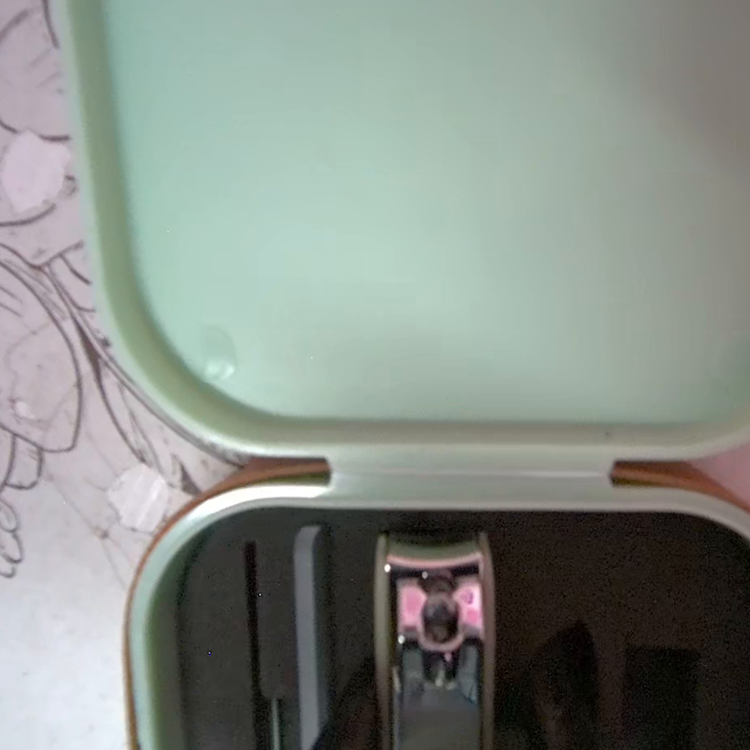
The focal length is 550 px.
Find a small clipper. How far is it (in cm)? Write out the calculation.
Pixel: (432, 577)
Edges: (380, 714), (492, 713)
Size in the image = √((492 - 380)² + (714 - 713)²) = 112 px
Actual size ≈ 1.7 cm
Depth = focal length · actual size / size in the image = 550 · 1.7 / 112 = 8.3 cm
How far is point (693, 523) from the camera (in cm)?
9.3
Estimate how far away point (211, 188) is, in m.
0.082
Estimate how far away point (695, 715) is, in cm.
9.8
